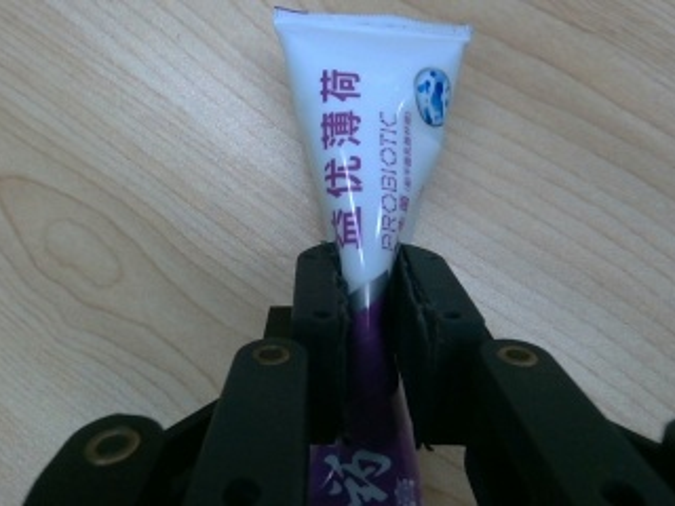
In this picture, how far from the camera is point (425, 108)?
around 8.6 centimetres
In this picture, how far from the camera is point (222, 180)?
around 12.3 centimetres
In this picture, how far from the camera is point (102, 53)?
around 12.6 centimetres
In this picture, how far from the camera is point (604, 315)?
around 12.1 centimetres
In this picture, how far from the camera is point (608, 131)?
around 12.6 centimetres
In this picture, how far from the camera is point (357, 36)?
around 8.5 centimetres
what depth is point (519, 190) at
around 12.4 centimetres
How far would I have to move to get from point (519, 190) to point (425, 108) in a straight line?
around 5.1 centimetres
